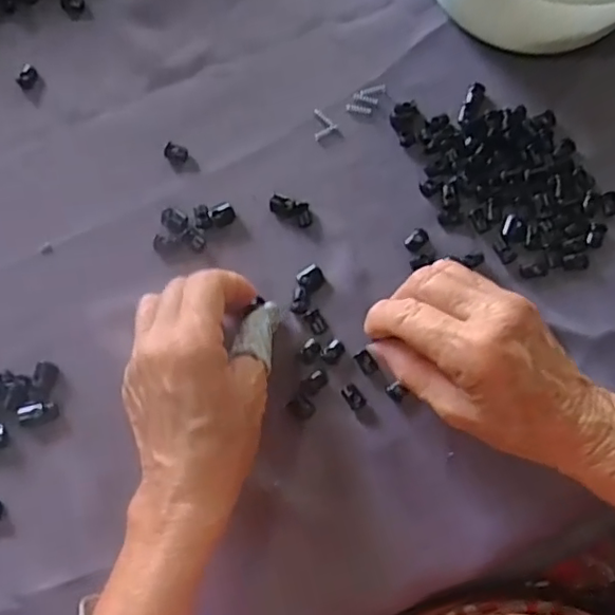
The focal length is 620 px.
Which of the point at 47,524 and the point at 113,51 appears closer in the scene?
the point at 47,524

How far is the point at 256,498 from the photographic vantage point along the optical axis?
1.100 feet

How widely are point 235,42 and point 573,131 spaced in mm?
221

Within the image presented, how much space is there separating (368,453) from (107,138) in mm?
249

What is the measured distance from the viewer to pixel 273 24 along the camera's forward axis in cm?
40.2

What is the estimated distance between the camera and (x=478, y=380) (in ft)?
0.909

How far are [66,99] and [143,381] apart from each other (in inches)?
8.14

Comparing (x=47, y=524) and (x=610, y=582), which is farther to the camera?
(x=610, y=582)

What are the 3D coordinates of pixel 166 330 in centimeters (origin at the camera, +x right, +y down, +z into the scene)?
(-6.8, 1.1, 29.9)

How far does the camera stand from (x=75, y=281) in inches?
14.58

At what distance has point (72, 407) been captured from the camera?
35.3 centimetres

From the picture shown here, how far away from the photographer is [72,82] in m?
0.393

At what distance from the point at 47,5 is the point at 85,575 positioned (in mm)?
351

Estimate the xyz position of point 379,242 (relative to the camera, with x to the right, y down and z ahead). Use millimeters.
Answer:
(44, -39, 371)

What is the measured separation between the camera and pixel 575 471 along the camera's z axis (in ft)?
0.951

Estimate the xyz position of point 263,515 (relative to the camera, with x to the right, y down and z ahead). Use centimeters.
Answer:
(-2.4, 11.3, 33.4)

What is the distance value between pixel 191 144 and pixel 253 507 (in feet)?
0.723

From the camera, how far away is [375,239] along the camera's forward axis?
1.220 ft

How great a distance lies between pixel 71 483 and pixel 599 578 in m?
0.324

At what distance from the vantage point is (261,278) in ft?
1.207

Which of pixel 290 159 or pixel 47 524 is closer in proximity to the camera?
pixel 47 524
